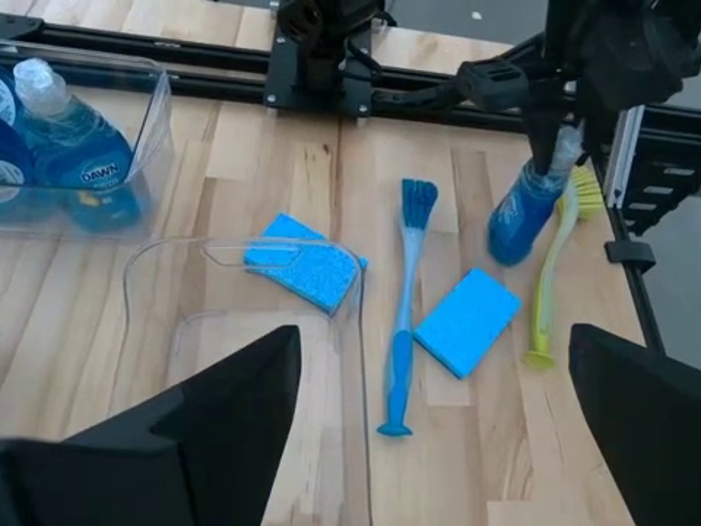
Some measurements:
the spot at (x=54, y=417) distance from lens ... 39.2 centimeters
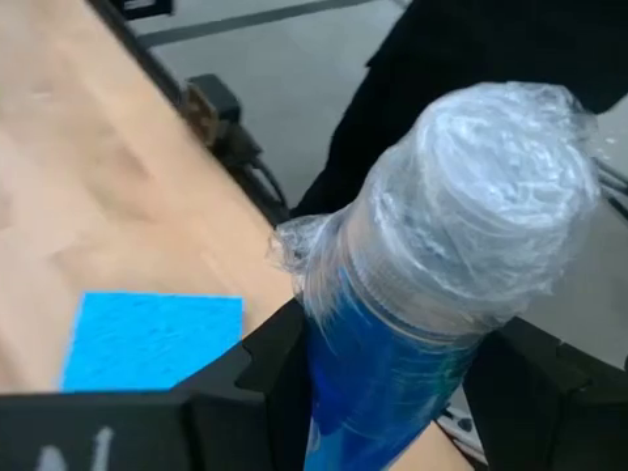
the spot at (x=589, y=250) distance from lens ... 165.9 centimeters
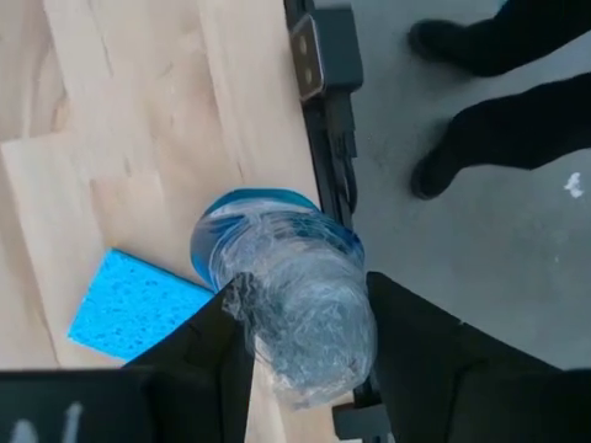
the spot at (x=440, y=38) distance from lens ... 110.3 centimeters
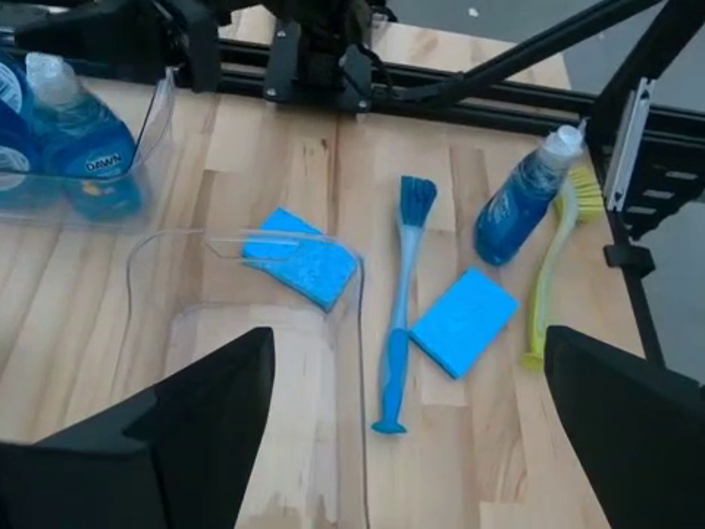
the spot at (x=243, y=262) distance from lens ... 46.6 centimeters
